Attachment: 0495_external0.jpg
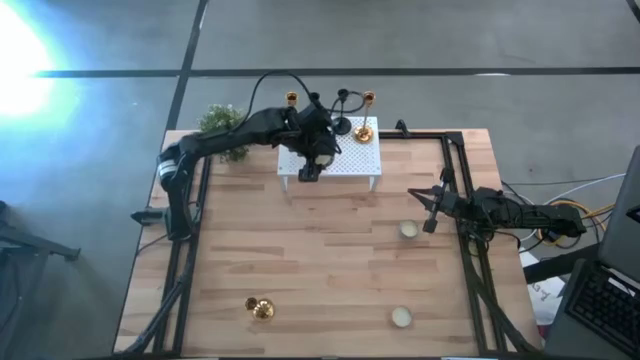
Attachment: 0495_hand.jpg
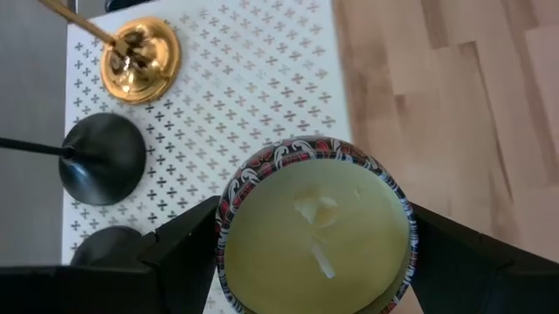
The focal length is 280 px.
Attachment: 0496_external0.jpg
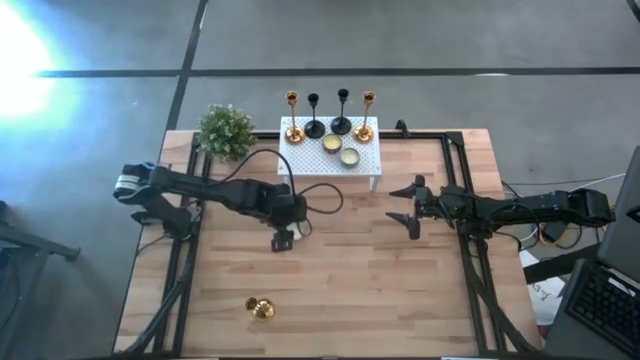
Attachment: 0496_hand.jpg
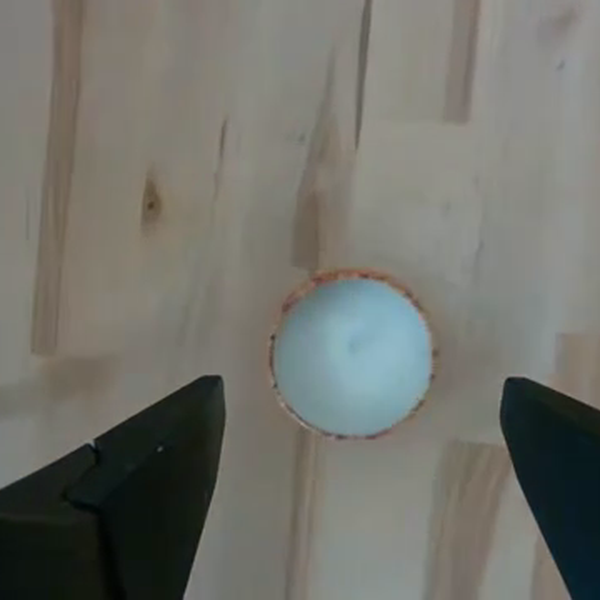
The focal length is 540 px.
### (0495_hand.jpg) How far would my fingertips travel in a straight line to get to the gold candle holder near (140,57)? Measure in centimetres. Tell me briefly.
My estimate: 16.5 cm.

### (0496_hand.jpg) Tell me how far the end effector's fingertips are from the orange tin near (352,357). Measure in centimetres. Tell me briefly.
13.7 cm from the fingertips.

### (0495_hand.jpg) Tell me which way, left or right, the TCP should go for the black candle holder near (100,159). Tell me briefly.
Left for the black candle holder near (100,159).

